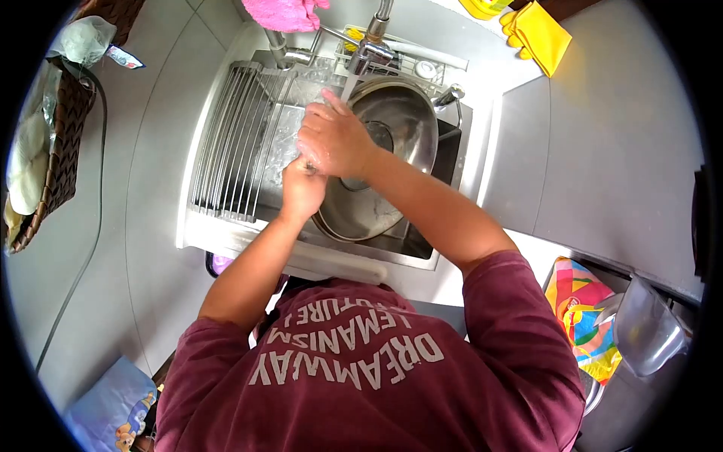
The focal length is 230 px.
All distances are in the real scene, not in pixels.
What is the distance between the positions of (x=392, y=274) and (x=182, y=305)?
56.5 cm

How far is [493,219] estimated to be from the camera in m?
0.259

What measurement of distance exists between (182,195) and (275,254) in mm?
323

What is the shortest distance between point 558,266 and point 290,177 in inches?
34.01

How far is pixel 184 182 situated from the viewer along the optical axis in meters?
0.415

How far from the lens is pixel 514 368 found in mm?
132

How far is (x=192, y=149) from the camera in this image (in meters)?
0.408

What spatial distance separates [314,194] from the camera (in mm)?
338

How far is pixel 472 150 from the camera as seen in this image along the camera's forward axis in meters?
0.516

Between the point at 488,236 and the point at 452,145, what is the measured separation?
0.376m

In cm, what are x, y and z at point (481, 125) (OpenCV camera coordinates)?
(32.5, -25.9, 50.3)

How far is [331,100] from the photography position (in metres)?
0.298

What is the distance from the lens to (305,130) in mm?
304

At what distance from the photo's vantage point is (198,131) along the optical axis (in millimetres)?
403

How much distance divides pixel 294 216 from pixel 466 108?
50.4 cm

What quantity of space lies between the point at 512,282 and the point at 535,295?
3.3cm

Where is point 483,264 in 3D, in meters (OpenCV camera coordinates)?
(0.149, 0.048, 0.242)

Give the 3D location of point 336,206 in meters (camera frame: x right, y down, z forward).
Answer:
(-0.040, -0.033, 0.440)
